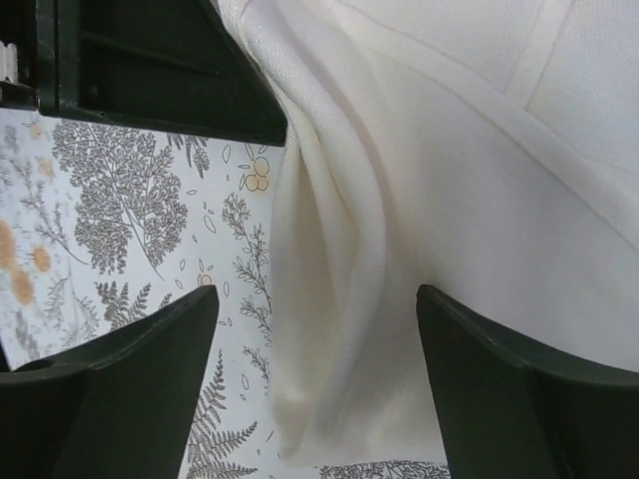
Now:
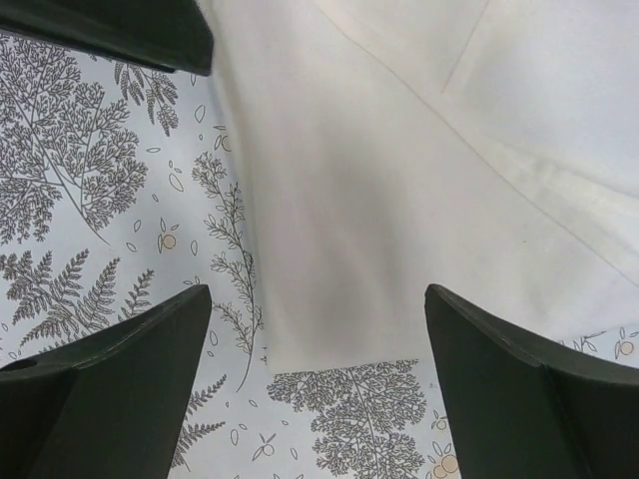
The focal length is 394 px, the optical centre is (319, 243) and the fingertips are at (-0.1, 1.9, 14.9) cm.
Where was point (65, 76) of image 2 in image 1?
[130, 129]
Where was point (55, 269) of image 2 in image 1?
[130, 299]
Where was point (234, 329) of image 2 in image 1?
[262, 377]
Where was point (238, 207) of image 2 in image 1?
[261, 250]
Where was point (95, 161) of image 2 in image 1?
[151, 204]
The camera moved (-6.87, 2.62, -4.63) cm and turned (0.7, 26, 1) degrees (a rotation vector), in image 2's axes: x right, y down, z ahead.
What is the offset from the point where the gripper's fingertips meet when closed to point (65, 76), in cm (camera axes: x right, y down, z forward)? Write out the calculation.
In image 1: (130, 129)
Lens distortion: small
Without the rotation = (130, 129) rotated by (-0.7, -26, -1) degrees = (-180, 91)
Disparity in x = -180 − 65 = -245 px
Pixels from centre = -180 − 319 = -499 px
Depth = (focal length × move right − pixels from centre × move ahead) / disparity = (394 × (-6.87) − (-499) × (-4.63)) / (-245) = (-2706.78 − 2310.37) / (-245) = -5017.15 / (-245) = 20.5 cm
Right of the camera ≈ -13.5 cm
Down from the camera ≈ -8.9 cm
Offset = (right, down, depth) − fingertips = (-13.5, -8.9, 20.5) − (-0.1, 1.9, 14.9) = (-13.4, -10.8, 5.6) cm
Would closing now pinch that exact spot? no
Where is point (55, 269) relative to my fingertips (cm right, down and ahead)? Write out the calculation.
In image 1: (130, 299)
Lens distortion: small
Without the rotation = (130, 299) rotated by (-0.7, -26, -1) degrees = (-178, 337)
Disparity in x = -178 − 55 = -233 px
Pixels from centre = -178 − 319 = -497 px
Depth = (focal length × move right − pixels from centre × move ahead) / disparity = (394 × (-6.87) − (-497) × (-4.63)) / (-233) = (-2706.78 − 2301.11) / (-233) = -5007.89 / (-233) = 21.5 cm
Right of the camera ≈ -14.6 cm
Down from the camera ≈ 1.4 cm
Offset = (right, down, depth) − fingertips = (-14.6, 1.4, 21.5) − (-0.1, 1.9, 14.9) = (-14.5, -0.5, 6.6) cm
Would closing now pinch that exact spot? no
